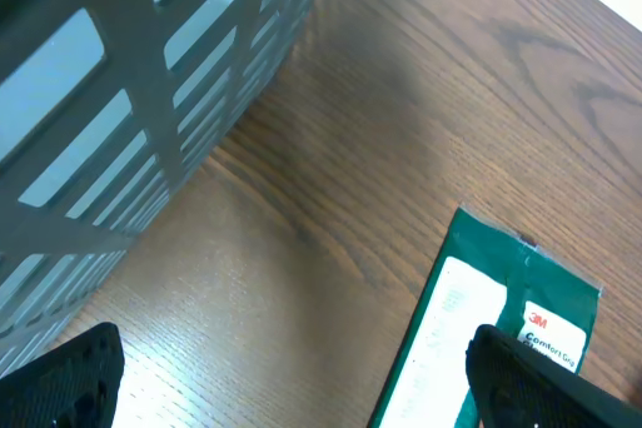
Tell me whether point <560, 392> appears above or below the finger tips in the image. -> below
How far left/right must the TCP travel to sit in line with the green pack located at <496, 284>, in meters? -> 0.153 to the right
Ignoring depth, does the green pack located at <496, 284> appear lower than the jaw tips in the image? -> no
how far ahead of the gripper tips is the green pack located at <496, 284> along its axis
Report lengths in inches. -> 6.9
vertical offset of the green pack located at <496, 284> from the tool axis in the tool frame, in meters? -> 0.115 down
